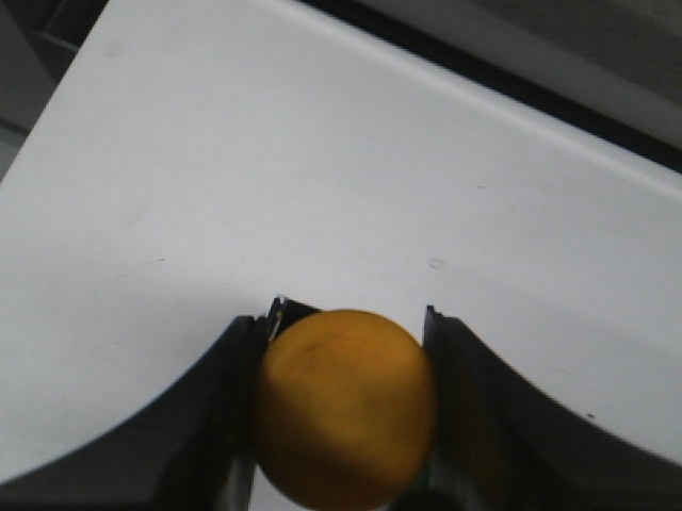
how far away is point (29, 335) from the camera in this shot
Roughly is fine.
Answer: 251 millimeters
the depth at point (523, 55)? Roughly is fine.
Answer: 298 millimeters
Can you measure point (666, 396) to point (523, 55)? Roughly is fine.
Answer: 214 millimeters
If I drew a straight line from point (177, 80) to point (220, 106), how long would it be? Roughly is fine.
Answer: 27 millimeters
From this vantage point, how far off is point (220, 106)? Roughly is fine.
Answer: 292 millimeters
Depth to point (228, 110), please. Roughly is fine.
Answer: 293 millimeters
